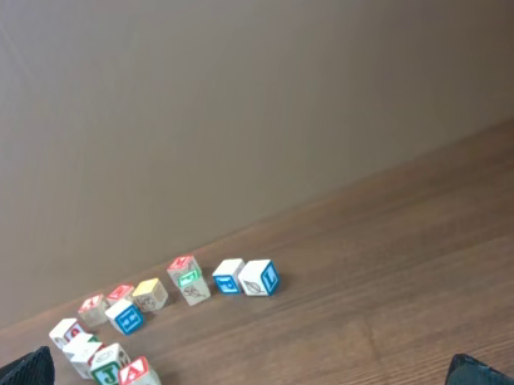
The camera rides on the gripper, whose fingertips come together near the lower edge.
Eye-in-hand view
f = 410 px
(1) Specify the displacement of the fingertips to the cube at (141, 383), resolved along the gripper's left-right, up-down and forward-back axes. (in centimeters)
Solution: Left by 10.1 cm; down by 21.6 cm; forward by 20.6 cm
